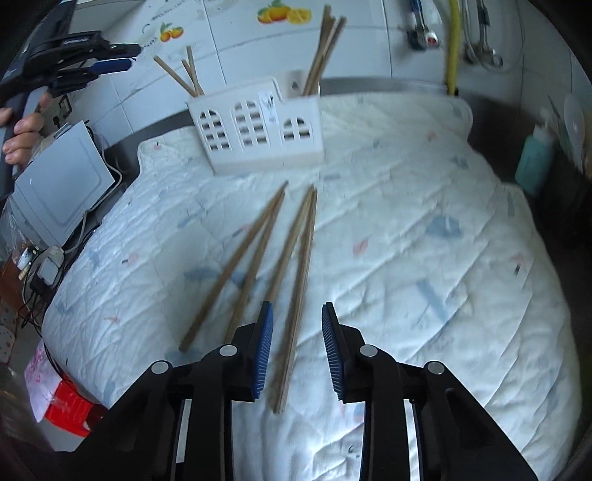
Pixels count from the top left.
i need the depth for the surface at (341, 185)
0.275 m
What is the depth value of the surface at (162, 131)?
0.435 m
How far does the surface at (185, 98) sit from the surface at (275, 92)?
0.311 m
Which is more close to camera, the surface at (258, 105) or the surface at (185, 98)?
The surface at (258, 105)
